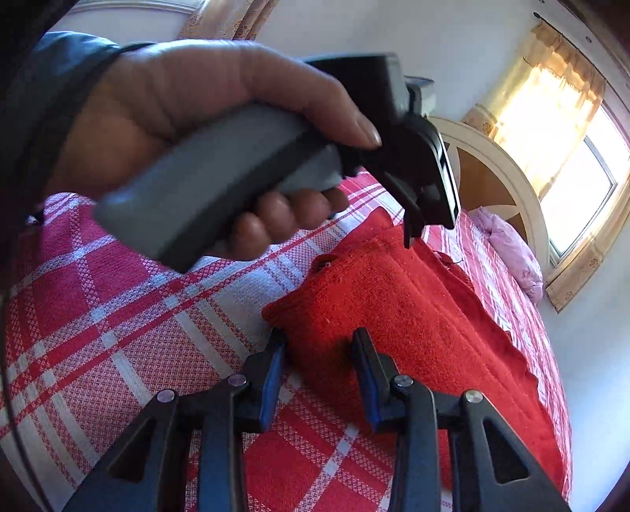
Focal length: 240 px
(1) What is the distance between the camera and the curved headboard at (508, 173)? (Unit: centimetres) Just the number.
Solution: 114.2
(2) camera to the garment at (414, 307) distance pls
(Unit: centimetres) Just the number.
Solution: 16.4
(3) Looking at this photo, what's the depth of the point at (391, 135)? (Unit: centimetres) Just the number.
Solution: 9.2
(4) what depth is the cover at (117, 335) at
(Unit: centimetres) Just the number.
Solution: 7.5
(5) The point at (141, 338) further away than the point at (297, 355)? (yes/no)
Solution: no
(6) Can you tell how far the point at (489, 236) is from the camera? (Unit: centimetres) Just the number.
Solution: 100.3
